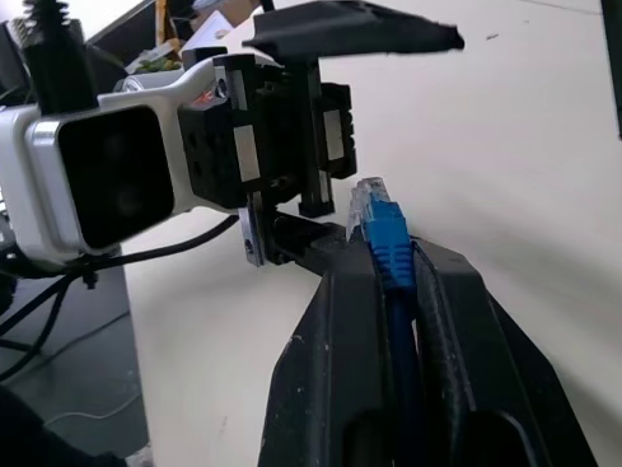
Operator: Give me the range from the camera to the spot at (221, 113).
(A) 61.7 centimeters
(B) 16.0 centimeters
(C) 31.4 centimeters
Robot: B
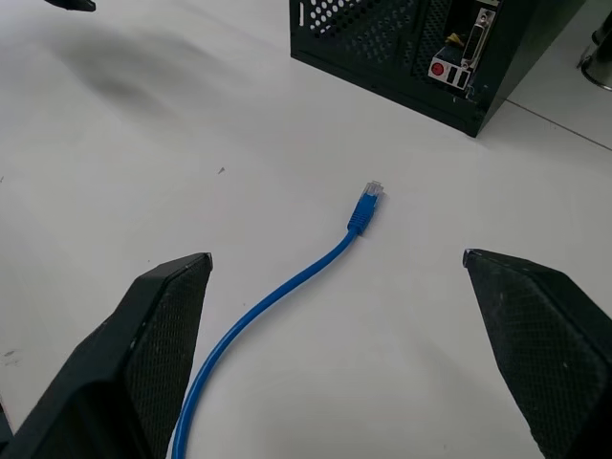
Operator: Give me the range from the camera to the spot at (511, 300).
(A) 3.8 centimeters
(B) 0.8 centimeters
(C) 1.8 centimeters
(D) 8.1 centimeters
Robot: D
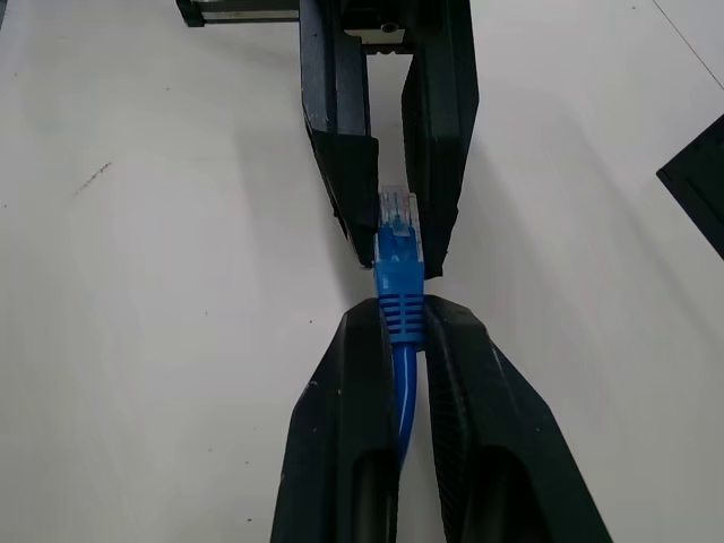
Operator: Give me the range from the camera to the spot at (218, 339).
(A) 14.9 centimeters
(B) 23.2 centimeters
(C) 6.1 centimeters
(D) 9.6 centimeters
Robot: A
